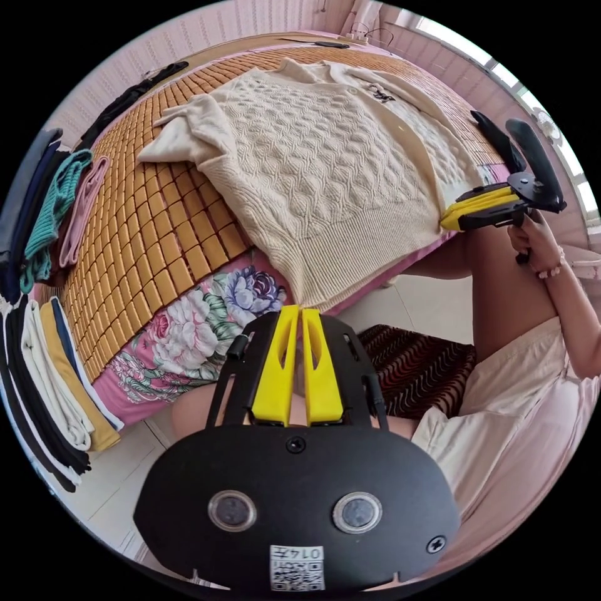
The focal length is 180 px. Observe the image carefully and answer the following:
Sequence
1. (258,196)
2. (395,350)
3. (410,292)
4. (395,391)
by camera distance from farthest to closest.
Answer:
(410,292), (395,350), (395,391), (258,196)

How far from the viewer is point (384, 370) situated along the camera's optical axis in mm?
477

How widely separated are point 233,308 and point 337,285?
148 mm

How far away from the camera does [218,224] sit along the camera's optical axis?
0.746 ft

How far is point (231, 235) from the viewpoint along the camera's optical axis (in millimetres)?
228

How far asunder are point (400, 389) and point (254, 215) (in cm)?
46.7

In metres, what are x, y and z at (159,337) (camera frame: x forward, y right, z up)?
(0.226, -0.230, -0.048)

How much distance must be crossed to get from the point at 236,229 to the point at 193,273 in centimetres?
8.9

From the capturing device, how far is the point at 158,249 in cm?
21.7

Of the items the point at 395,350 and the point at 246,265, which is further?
the point at 395,350

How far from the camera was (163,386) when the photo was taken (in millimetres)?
247

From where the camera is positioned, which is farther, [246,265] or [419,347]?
[419,347]

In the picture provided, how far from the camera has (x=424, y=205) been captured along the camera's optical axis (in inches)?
9.41

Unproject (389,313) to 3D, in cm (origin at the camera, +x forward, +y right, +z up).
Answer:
(85.5, 44.8, -3.4)

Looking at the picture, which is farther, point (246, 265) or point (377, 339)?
point (377, 339)

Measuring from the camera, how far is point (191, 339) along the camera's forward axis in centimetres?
23.0

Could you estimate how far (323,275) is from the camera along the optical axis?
0.235m

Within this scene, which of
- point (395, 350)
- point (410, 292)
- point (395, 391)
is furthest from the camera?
point (410, 292)

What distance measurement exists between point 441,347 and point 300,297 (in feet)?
1.377

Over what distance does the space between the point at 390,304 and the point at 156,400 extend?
38.74 inches

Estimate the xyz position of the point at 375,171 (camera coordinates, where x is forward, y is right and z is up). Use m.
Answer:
(0.217, 0.114, 0.216)

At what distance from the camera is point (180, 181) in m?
0.221

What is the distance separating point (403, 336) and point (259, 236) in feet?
1.910
